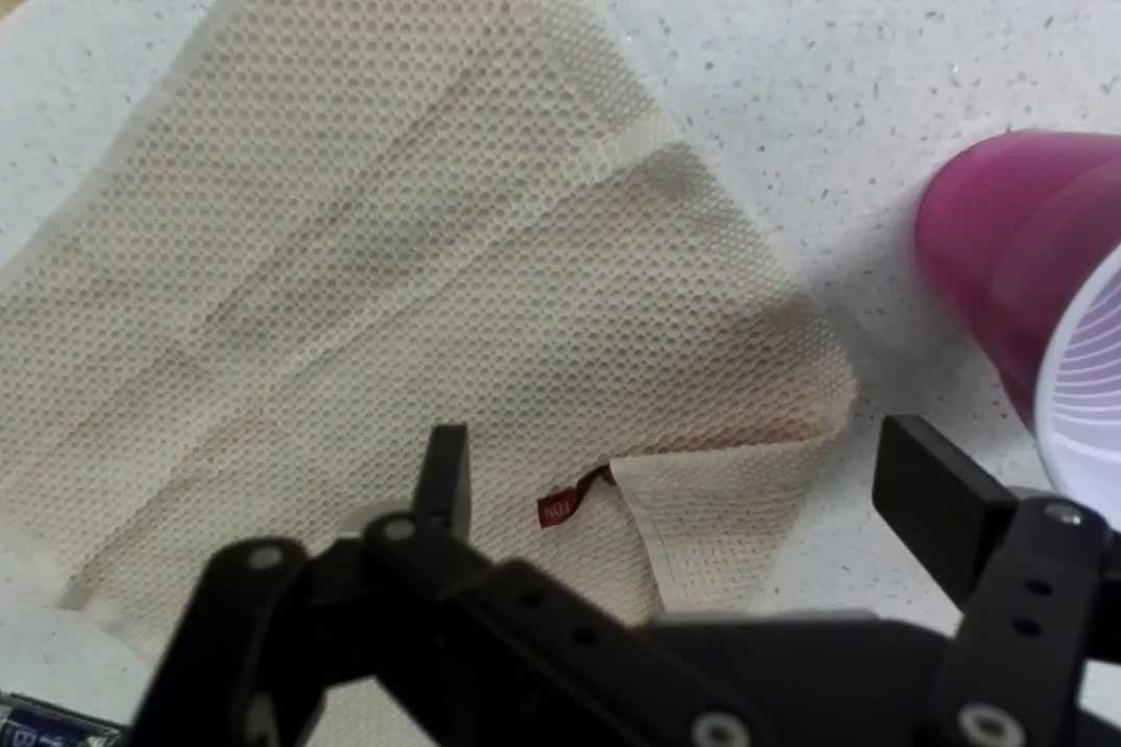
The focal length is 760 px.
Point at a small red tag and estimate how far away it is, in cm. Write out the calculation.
Location: (561, 507)
Endpoints: (538, 518), (613, 476)
Span in pixels = sqrt((613 - 538)^2 + (518 - 476)^2) = 86 px
True span ≈ 3.5 cm
Depth = focal length * true span / span in pixels = 760 * 3.5 / 86 = 30.9 cm
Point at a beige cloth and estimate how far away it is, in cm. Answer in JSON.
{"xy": [327, 271], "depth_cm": 28.0}
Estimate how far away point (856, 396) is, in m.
0.283
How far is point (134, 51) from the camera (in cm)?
25.6
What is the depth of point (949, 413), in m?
0.286
